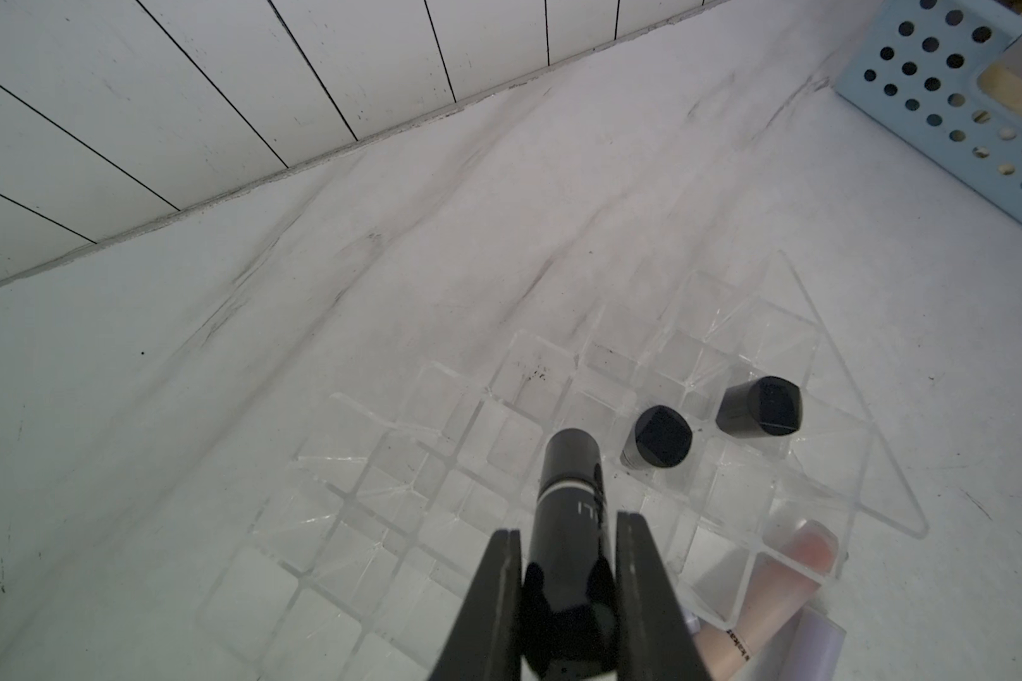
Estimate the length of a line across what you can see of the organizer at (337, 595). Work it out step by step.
Physical span ~ 34.0 cm
Opposite edges: (199, 622), (861, 399)
Span in pixels = sqrt((861 - 199)**2 + (622 - 399)**2) = 699 px
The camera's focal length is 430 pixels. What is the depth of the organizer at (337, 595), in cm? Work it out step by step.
Distance = focal length * physical span / span in pixels = 430 * 34.0 / 699 = 20.9 cm
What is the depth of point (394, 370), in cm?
23.2
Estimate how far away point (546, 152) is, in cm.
27.4
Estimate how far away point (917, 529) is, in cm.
20.3
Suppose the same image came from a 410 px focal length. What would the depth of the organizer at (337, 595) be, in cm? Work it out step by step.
Distance = focal length * physical span / span in pixels = 410 * 34.0 / 699 = 19.9 cm
